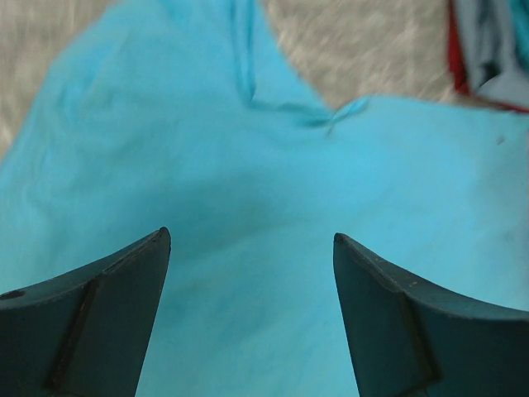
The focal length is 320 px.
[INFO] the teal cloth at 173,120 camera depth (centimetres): 23.1
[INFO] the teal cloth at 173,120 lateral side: left
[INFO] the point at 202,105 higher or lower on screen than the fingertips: higher
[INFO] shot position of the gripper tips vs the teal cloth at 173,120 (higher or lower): lower
